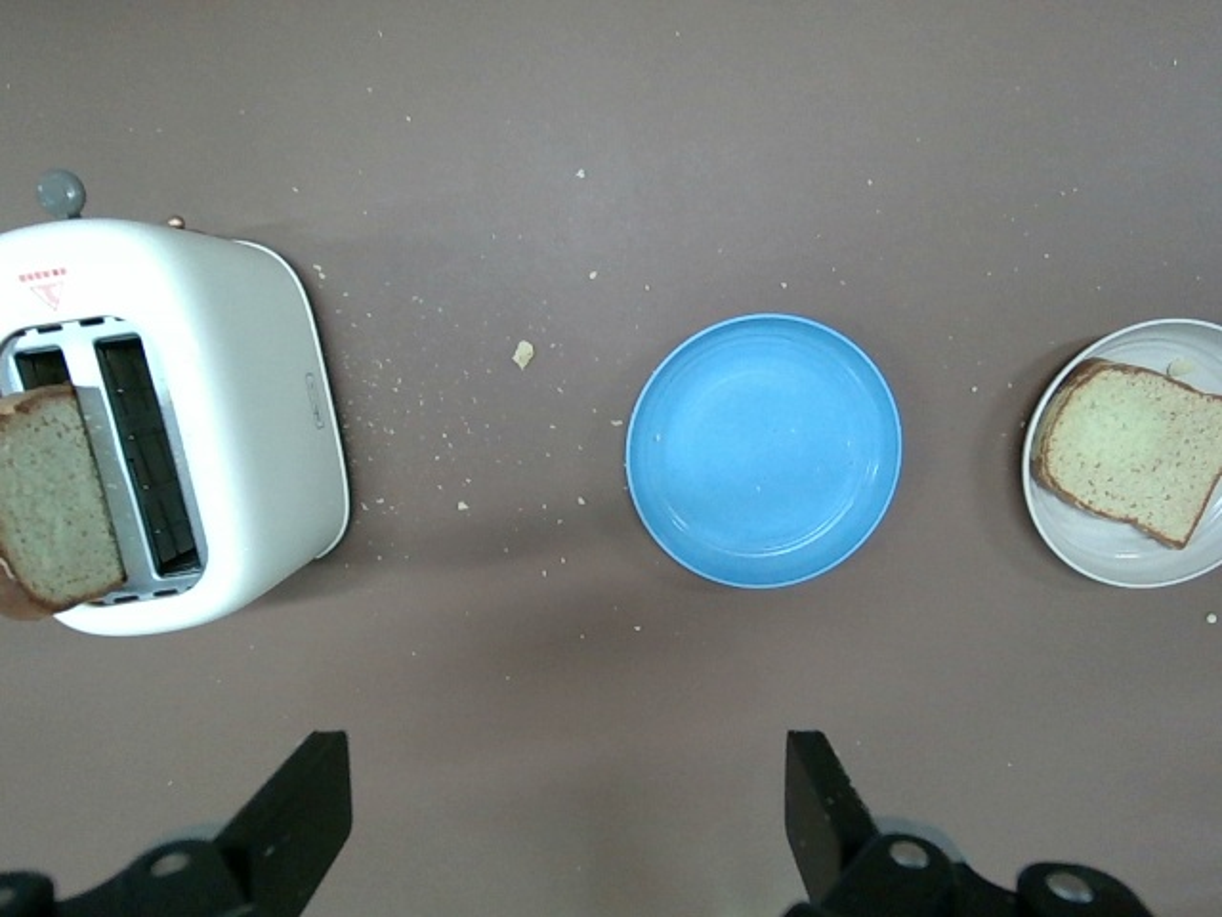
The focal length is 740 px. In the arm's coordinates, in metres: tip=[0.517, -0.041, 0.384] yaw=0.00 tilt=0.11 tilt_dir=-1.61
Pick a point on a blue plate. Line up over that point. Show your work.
Blue plate: pixel (766, 425)
Where the gripper would land: (604, 444)
Offset right in the picture ≈ 0.120 m
Offset up in the picture ≈ 0.013 m
Picture right, in the arm's axes = (cos(yaw), sin(yaw)) = (cos(0.00), sin(0.00)) = (1.000, 0.000)
Picture up, in the arm's axes = (-sin(yaw), cos(yaw)) = (0.000, 1.000)
Move = offset right · picture right + offset up · picture up = 0.120 · (1.000, 0.000) + 0.013 · (0.000, 1.000) = (0.120, 0.013) m
New position = tip + move = (0.517, -0.041) + (0.120, 0.013) = (0.637, -0.028) m
Length of the move = √(0.120² + 0.013²) = 0.121 m
Lined up before moving (within 0.02 m)? 0.121 ≥ 0.02, so no
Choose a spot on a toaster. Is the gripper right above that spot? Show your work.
Toaster: pixel (180, 333)
Where the gripper would land: (604, 444)
Offset right in the picture ≈ -0.213 m
Offset up in the picture ≈ 0.091 m
Picture right, in the arm's axes = (cos(yaw), sin(yaw)) = (cos(0.00), sin(0.00)) = (1.000, 0.000)
Picture up, in the arm's axes = (-sin(yaw), cos(yaw)) = (0.000, 1.000)
Move = offset right · picture right + offset up · picture up = -0.213 · (1.000, 0.000) + 0.091 · (0.000, 1.000) = (-0.213, 0.091) m
New position = tip + move = (0.517, -0.041) + (-0.213, 0.091) = (0.304, 0.050) m
Length of the move = √((-0.213)² + 0.091²) = 0.232 m
Lined up (within 0.02 m)? 0.232 ≥ 0.02, so no
